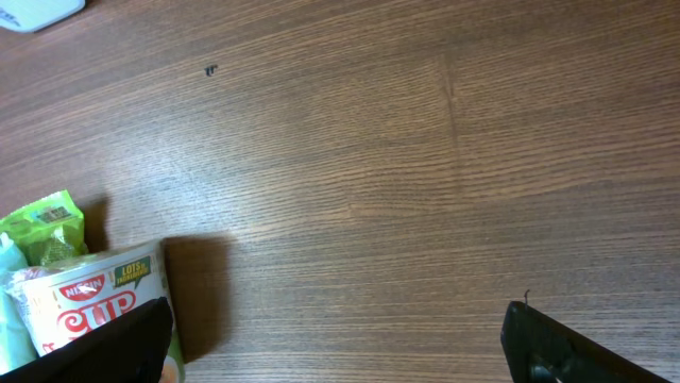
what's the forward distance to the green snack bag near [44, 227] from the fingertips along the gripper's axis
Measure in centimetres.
The green snack bag is 17.0 cm ahead.
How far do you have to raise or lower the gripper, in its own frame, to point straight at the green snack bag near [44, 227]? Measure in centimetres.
Go 7.3 cm down.
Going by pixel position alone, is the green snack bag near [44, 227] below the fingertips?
No.
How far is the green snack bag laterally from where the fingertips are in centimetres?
I'd say 24.2 cm to the left.
